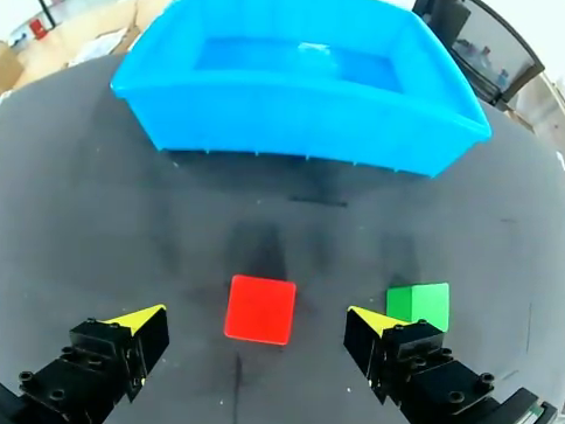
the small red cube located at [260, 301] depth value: 0.11m.
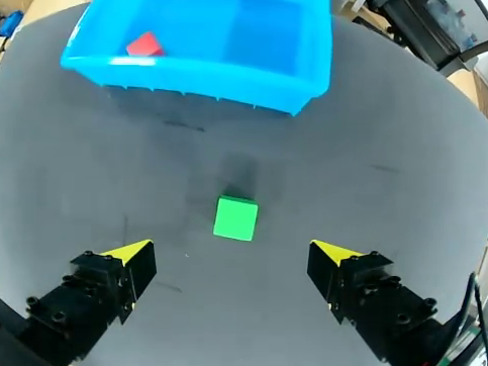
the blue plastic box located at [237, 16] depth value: 0.19m.
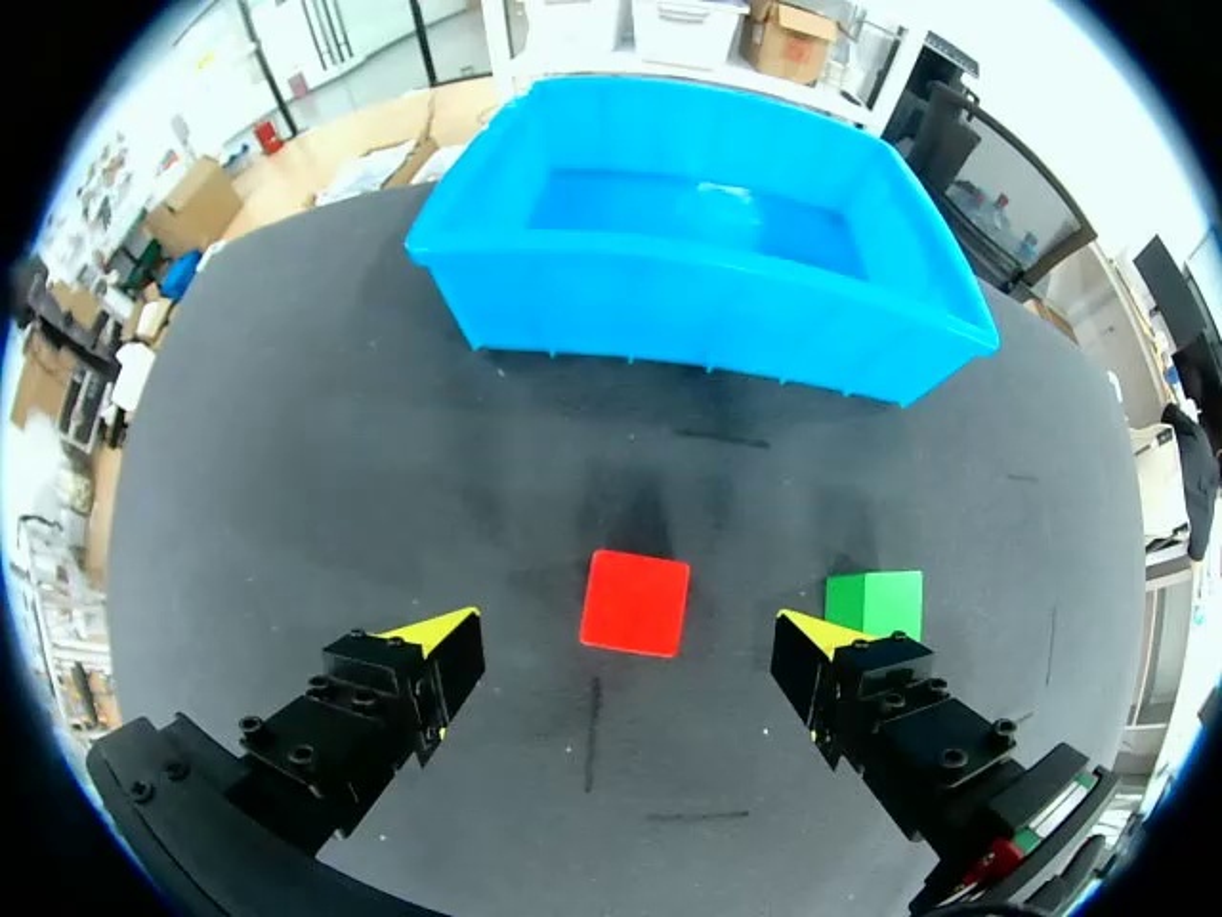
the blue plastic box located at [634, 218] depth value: 0.20m.
